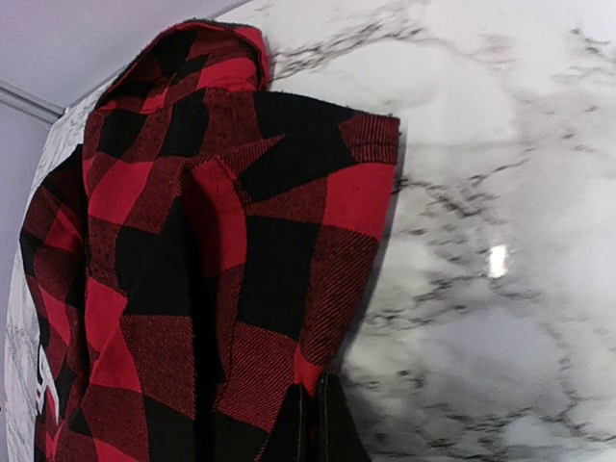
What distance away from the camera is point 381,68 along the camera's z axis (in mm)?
117

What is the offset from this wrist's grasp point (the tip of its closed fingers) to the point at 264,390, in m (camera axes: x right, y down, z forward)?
(-0.013, 0.000, 0.004)

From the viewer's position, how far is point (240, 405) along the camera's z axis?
0.329ft

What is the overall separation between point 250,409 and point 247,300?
37 millimetres

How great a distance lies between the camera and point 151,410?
0.112 metres

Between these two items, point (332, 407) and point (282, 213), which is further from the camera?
point (282, 213)

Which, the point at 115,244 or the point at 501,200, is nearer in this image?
the point at 501,200

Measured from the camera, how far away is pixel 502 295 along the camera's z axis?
0.078 metres

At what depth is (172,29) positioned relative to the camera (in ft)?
0.508

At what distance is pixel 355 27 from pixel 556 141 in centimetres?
9.8

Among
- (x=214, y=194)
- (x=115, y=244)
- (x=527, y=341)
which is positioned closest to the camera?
(x=527, y=341)

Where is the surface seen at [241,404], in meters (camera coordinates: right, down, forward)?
(-0.020, 0.059, 0.100)

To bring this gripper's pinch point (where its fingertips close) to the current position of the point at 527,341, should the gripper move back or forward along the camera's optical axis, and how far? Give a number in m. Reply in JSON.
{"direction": "back", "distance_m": 0.022}

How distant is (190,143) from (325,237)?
82 millimetres

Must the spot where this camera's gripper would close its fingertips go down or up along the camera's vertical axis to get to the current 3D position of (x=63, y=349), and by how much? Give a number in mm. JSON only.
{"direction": "down", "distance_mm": 30}

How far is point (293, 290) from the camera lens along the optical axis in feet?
0.335

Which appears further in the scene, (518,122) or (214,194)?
(214,194)

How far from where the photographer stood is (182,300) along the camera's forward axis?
10.8cm

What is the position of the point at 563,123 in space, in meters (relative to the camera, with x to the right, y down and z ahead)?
(0.082, -0.033, 0.077)

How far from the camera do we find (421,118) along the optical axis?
0.104m

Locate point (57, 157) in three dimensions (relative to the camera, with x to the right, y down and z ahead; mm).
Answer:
(-318, -93, 347)

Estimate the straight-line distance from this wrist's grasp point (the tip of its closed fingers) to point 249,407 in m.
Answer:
0.020

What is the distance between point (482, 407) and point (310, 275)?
0.065m

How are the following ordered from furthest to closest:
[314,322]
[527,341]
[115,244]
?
[115,244] → [314,322] → [527,341]

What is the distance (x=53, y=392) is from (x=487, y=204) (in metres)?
0.292

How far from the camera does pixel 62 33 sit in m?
0.250

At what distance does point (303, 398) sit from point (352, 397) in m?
0.022
